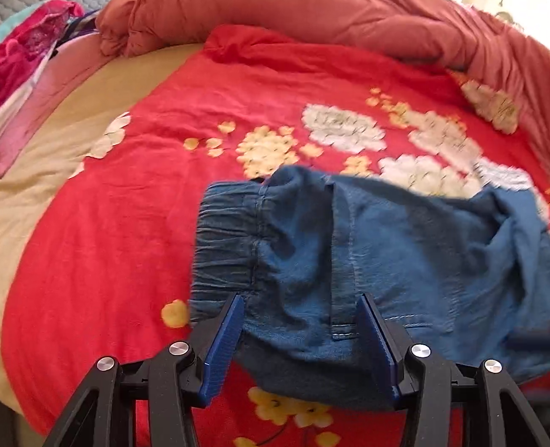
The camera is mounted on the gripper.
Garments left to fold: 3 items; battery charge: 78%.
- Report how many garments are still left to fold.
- There are 3 items left to fold.
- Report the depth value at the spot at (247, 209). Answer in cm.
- 14.2 cm.
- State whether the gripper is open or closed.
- It is open.
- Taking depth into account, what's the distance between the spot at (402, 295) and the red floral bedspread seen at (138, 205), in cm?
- 20.3 cm.
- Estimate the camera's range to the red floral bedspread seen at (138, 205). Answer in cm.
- 19.3 cm.
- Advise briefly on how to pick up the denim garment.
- Pinch a raised fold and lift slowly.
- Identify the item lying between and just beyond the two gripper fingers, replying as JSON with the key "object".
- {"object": "blue denim garment"}
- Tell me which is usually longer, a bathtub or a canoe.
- A canoe.
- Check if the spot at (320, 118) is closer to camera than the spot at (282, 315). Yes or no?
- No.
